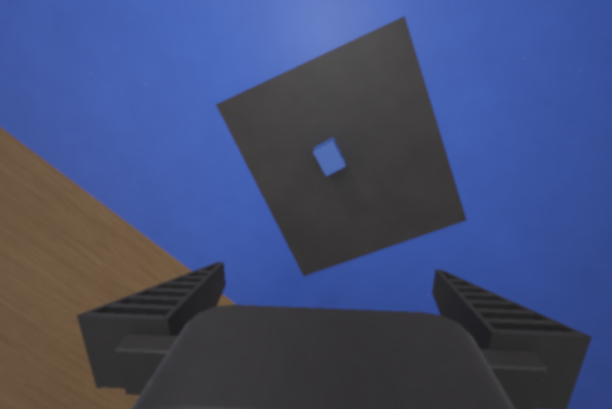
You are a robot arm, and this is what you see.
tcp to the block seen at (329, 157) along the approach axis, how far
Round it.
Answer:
24 centimetres
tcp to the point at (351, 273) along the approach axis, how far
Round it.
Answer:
28 centimetres
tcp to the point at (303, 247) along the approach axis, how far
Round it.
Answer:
28 centimetres
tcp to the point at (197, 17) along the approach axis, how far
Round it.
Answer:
27 centimetres
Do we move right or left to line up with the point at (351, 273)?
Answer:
right
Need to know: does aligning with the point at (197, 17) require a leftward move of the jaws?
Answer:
yes
